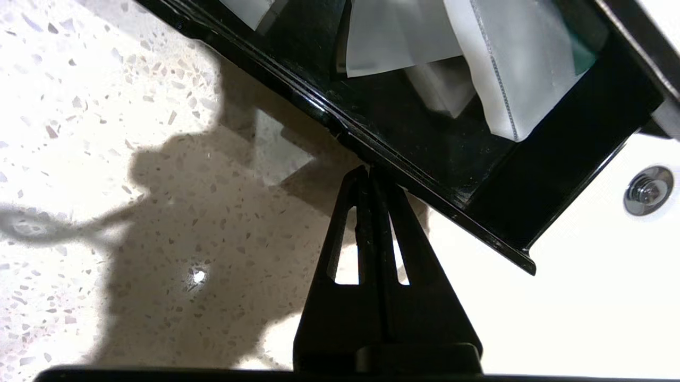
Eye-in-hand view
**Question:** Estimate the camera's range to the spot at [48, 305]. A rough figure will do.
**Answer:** It's roughly 15 centimeters from the lens.

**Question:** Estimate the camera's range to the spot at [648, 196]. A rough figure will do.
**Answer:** It's roughly 36 centimeters from the lens.

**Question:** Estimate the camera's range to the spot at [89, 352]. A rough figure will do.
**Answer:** It's roughly 17 centimeters from the lens.

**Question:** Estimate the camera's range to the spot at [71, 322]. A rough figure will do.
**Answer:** It's roughly 16 centimeters from the lens.

